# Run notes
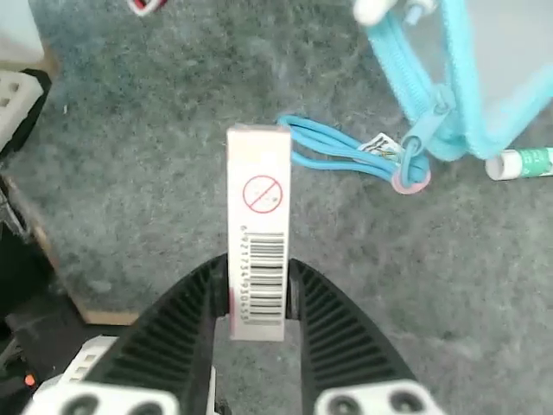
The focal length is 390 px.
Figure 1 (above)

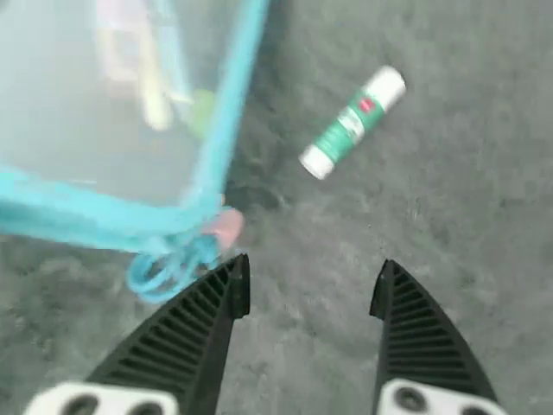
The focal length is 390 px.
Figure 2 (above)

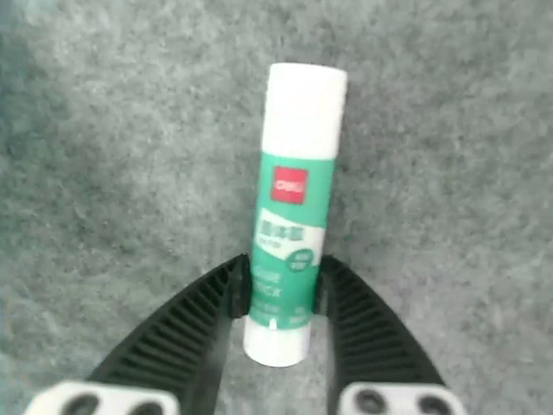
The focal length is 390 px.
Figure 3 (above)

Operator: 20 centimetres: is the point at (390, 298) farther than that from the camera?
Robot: No
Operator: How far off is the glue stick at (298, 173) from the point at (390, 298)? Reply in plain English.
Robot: Straight line: 5.5 centimetres.
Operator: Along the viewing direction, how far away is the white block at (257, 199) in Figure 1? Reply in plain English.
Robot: Maybe 10.7 centimetres.
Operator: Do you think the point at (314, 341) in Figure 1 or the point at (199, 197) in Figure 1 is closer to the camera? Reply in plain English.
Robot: The closer one is the point at (314, 341) in Figure 1.
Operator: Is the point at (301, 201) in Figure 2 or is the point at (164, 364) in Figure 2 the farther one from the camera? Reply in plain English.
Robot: Looks like the point at (301, 201) in Figure 2.
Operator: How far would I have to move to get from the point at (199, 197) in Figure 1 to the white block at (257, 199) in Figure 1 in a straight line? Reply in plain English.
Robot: Around 14.5 centimetres, point to point.
